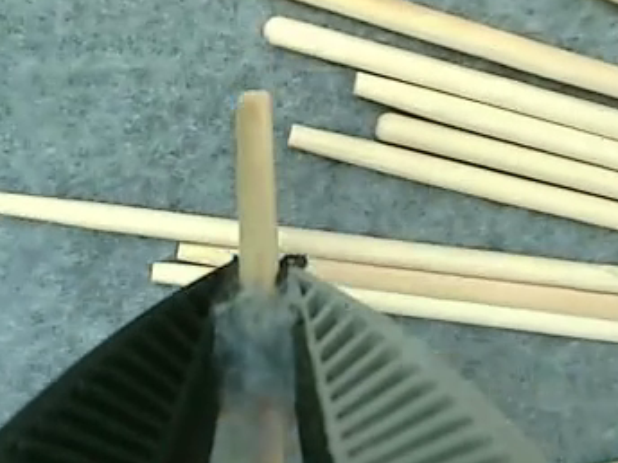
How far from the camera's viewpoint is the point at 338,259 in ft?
0.56

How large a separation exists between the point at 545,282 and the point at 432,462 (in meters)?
0.09

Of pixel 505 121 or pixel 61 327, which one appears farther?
pixel 61 327

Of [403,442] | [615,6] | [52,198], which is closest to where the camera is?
[403,442]

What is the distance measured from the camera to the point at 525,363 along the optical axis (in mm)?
186

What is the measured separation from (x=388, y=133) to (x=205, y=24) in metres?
0.04

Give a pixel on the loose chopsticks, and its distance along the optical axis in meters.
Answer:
(557, 113), 0.151 meters

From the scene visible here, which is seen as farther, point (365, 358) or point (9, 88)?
point (9, 88)

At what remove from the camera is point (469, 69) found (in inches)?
5.84

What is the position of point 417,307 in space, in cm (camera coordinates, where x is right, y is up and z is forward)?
(2.3, -1.6, 17.4)

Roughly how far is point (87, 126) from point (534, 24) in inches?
3.45

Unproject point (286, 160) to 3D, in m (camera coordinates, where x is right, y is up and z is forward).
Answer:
(-0.004, 0.014, 0.161)

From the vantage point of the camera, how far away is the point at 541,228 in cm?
16.8

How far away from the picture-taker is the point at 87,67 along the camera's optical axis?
6.00 inches

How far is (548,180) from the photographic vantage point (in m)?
0.16

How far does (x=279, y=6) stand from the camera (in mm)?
145

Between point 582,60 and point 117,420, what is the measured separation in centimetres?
10.1

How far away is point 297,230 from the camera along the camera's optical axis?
6.62 inches
